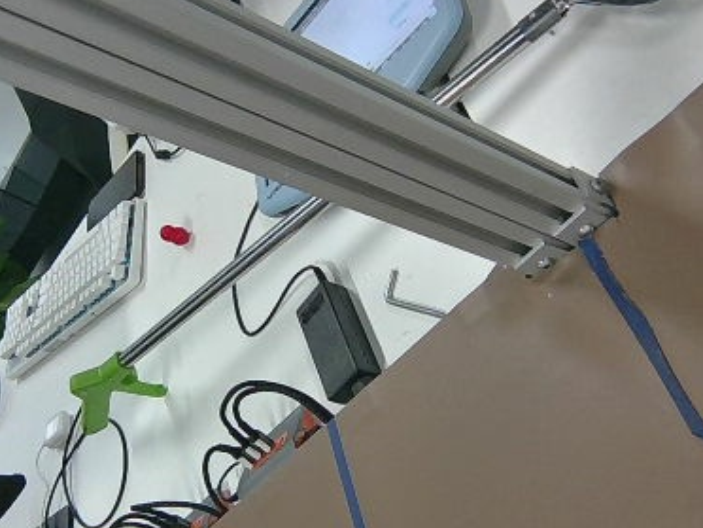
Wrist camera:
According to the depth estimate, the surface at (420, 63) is 74.6 cm from the camera.
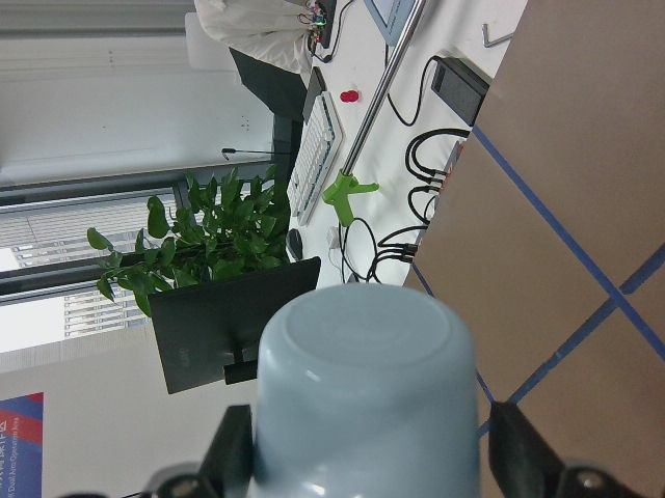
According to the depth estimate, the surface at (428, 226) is 65.2 cm from the camera.
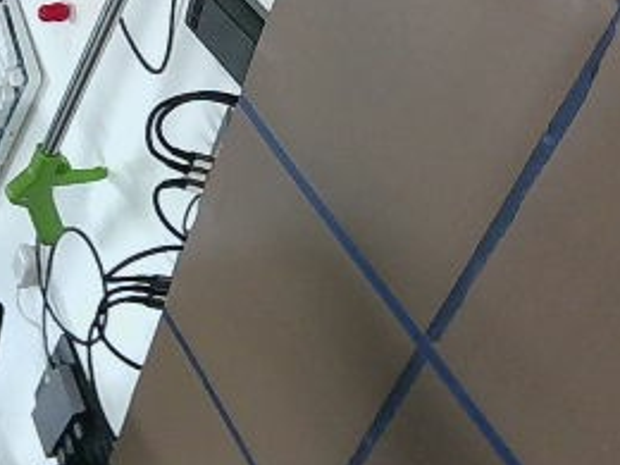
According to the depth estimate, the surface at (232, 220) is 84.5 cm from the camera.
